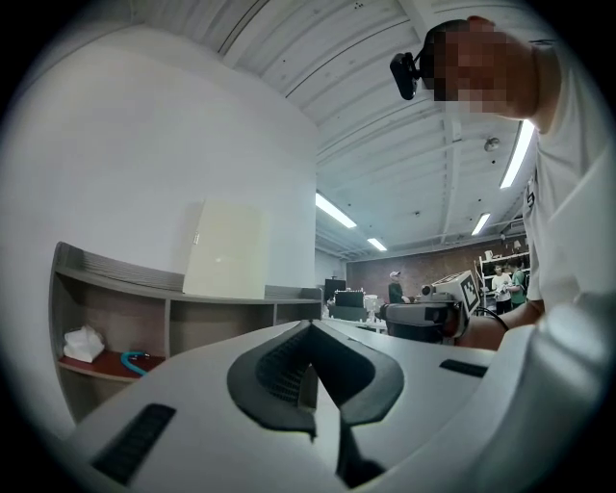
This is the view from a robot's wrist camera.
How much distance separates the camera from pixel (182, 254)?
38 cm
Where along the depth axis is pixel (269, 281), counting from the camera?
62 cm
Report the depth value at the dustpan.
not found
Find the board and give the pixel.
(226, 251)
